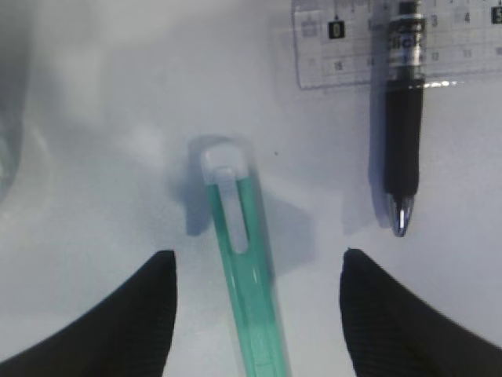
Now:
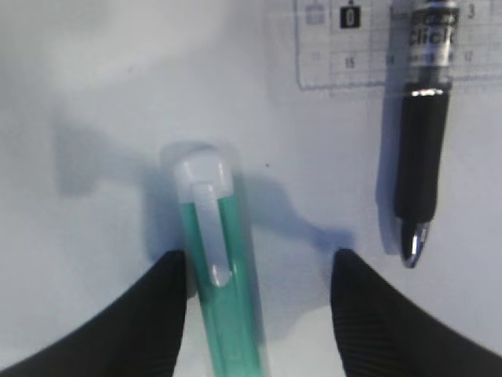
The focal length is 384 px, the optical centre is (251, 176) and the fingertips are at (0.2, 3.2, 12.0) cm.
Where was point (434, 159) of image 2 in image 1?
[415, 143]
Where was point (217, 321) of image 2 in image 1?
[239, 285]
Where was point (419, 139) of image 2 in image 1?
[400, 126]
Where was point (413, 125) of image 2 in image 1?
[394, 114]
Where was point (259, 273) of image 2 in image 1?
[272, 246]
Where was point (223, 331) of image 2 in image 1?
[243, 293]
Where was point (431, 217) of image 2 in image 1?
[415, 192]
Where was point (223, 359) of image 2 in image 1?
[243, 318]
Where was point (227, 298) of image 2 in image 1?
[246, 265]
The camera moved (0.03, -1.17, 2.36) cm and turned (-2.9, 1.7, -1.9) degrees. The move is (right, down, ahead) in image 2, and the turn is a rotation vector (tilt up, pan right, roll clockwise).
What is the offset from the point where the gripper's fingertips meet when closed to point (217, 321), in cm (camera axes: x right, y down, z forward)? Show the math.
Same point in image 1: (239, 285)
Lens distortion: small
Corrected for the turn = (239, 285) rotated by (2.9, -1.7, 1.9) degrees = (225, 264)
Parallax in y = 264 − 321 = -57 px
Pixels from centre = 264 − 176 = 88 px
Depth = (focal length × move down − pixels from centre × move ahead) / parallax = (384 × (-1.17) − 88 × 2.36) / (-57) = (-449.28 − 207.68) / (-57) = -656.96 / (-57) = 11.5 cm
Right of the camera = (x − centre x) × depth / focal length = (217 − 251) × 11.5 / 384 = -1.0 cm
Down from the camera = (y − centre y) × depth / focal length = (321 − 176) × 11.5 / 384 = 4.3 cm
From the fingertips = (right, down, depth) − fingertips = (-1.0, 4.3, 11.5) − (0.2, 3.2, 12.0) = (-1.2, 1.1, -0.5) cm
Would closing now pinch that exact spot? yes
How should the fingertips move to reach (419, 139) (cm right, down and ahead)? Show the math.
Same point in image 1: (400, 126)
Lens distortion: small
Corrected for the turn = (400, 126) rotated by (2.9, -1.7, 1.9) degrees = (390, 112)
Parallax in x = 390 − 419 = -29 px
Pixels from centre = 390 − 251 = 139 px
Depth = (focal length × move right − pixels from centre × move ahead) / parallax = (384 × 0.03 − 139 × 2.36) / (-29) = (11.52 − 328.04) / (-29) = -316.52 / (-29) = 10.9 cm
Right of the camera = (x − centre x) × depth / focal length = (419 − 251) × 10.9 / 384 = 4.8 cm
Down from the camera = (y − centre y) × depth / focal length = (139 − 176) × 10.9 / 384 = -1.1 cm
From the fingertips = (right, down, depth) − fingertips = (4.8, -1.1, 10.9) − (0.2, 3.2, 12.0) = (4.6, -4.3, -1.1) cm
Would closing now pinch that exact spot? no
